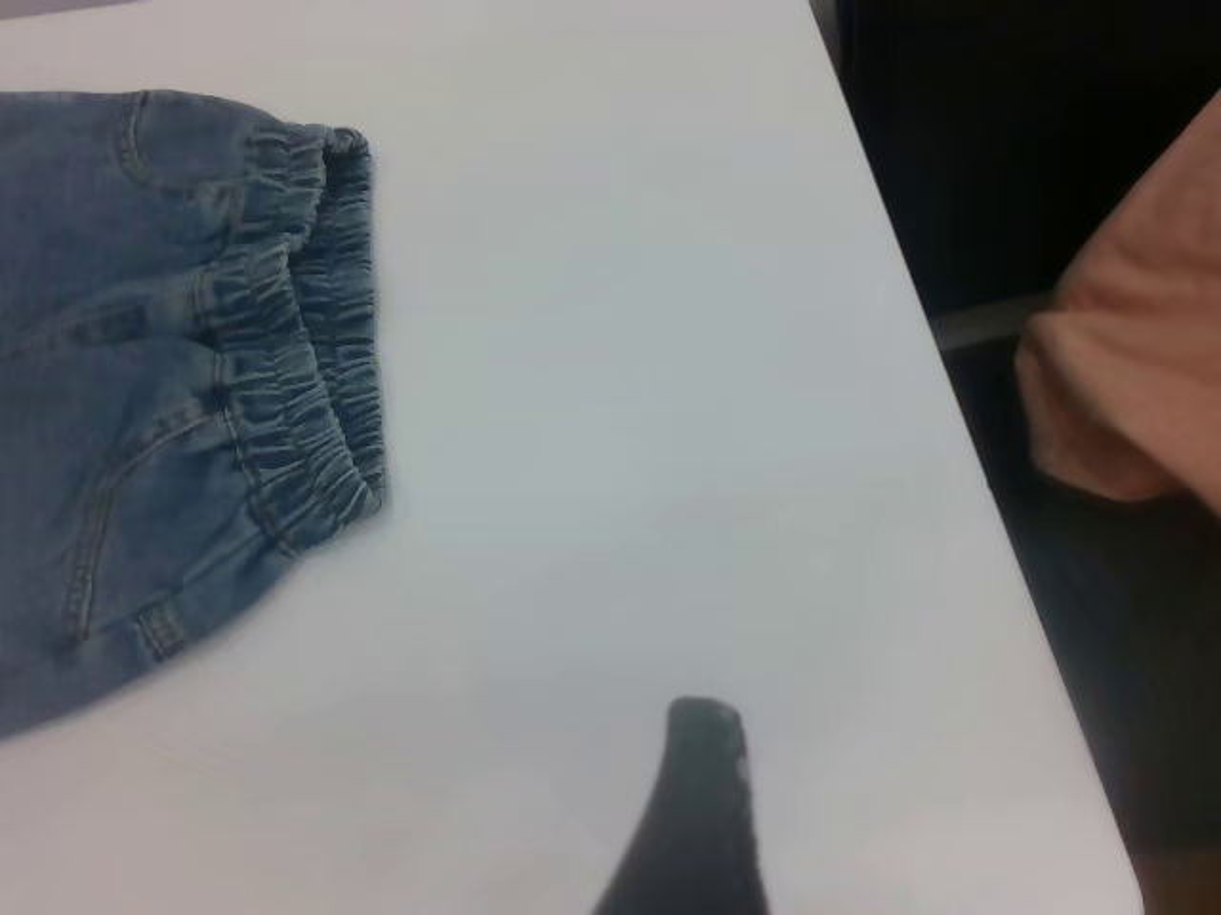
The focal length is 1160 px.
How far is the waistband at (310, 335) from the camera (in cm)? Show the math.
Physical span ≈ 7.1 cm
Edge pixels: (212, 340), (372, 332)
Apparent span = √((372 - 212)² + (340 - 332)²) = 160 px
Depth = focal length · physical span / apparent span = 1160 · 7.1 / 160 = 51.5 cm
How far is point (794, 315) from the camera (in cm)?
53.9
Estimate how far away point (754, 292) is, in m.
0.548
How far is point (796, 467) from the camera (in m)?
0.495
